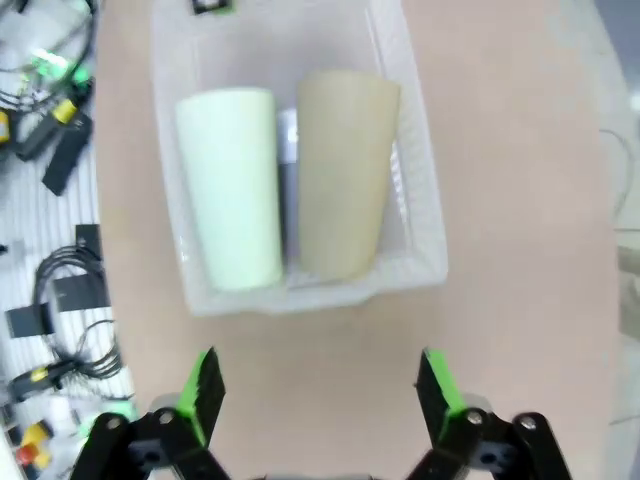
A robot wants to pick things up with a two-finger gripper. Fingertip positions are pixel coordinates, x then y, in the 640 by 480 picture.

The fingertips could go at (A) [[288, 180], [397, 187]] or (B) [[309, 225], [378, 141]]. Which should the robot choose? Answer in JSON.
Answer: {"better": "A", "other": "too_narrow"}

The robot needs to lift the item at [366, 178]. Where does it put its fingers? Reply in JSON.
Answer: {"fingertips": [[289, 183], [398, 183]]}

